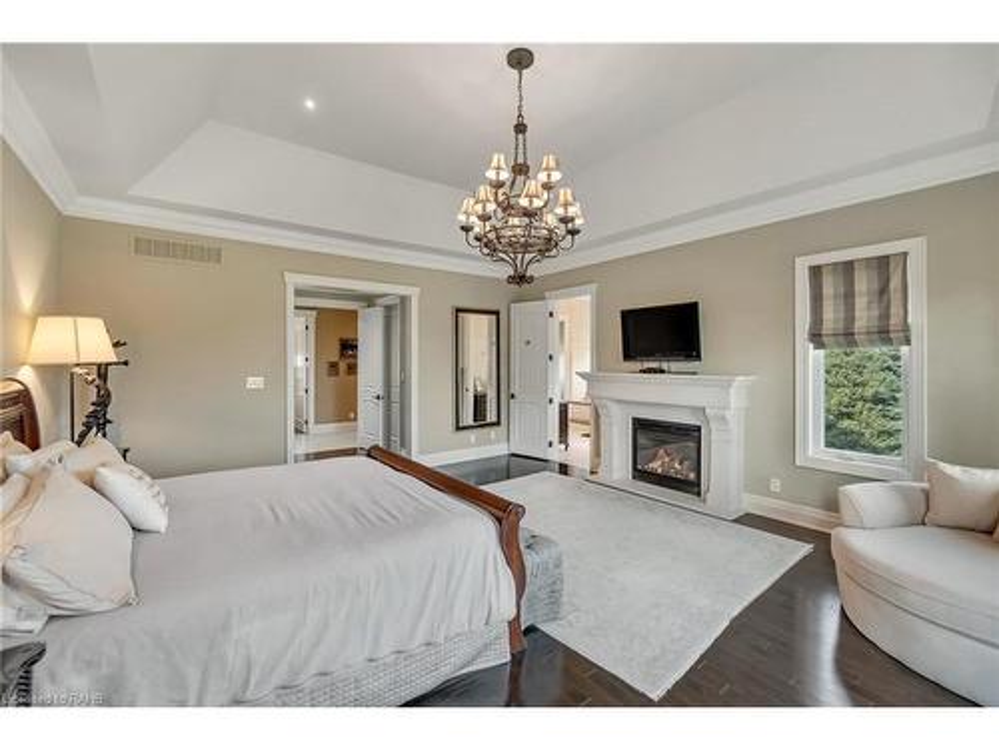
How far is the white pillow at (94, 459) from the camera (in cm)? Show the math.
Edges: (72, 474), (113, 444)
Real size ≈ 23.3 cm
Size in pixels = √((113 − 72)² + (474 − 444)²) = 51 px
Focal length ≈ 450 px
Depth = focal length × real size / size in pixels = 450 × 23.3 / 51 = 205.6 cm
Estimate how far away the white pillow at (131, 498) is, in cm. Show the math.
Edges: (101, 465), (165, 531)
Real size ≈ 37.4 cm
Size in pixels = √((165 − 101)² + (531 − 465)²) = 92 px
Depth = focal length × real size / size in pixels = 450 × 37.4 / 92 = 182.9 cm
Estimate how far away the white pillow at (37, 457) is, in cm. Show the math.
Edges: (4, 464), (76, 448)
Real size ≈ 29.7 cm
Size in pixels = √((76 − 4)² + (464 − 448)²) = 74 px
Depth = focal length × real size / size in pixels = 450 × 29.7 / 74 = 180.6 cm
